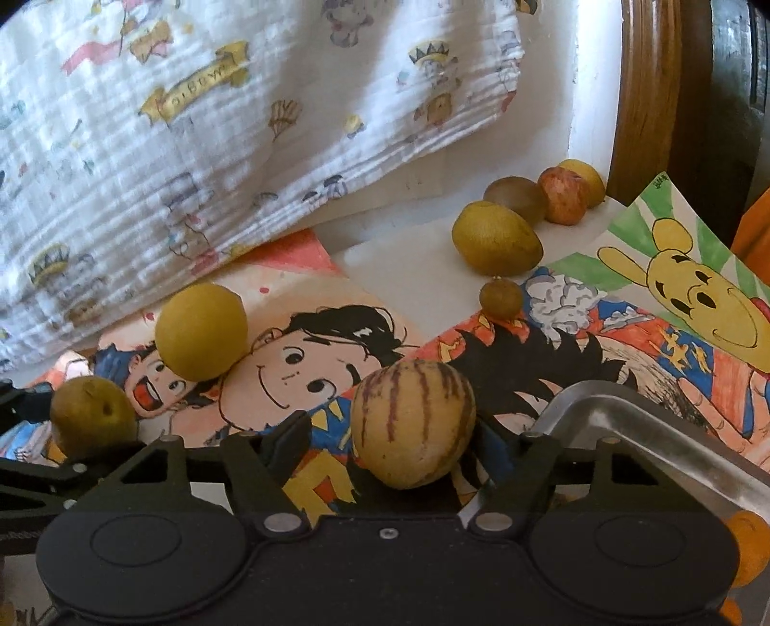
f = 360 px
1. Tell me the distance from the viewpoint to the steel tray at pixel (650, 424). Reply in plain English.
The distance between the lens and the steel tray at pixel (650, 424) is 15.1 cm.
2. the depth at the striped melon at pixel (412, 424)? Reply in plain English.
Along the camera's viewing axis, the striped melon at pixel (412, 424) is 11.0 cm out.
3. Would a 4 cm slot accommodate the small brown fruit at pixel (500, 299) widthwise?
yes
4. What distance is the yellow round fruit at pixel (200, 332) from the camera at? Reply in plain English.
Looking through the camera, the yellow round fruit at pixel (200, 332) is about 17.9 cm away.
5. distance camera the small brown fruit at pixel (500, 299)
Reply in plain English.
The small brown fruit at pixel (500, 299) sits 22.5 cm from the camera.
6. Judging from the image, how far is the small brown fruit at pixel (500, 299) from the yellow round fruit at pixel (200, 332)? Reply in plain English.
As the crow flies, the small brown fruit at pixel (500, 299) to the yellow round fruit at pixel (200, 332) is 18.2 cm.
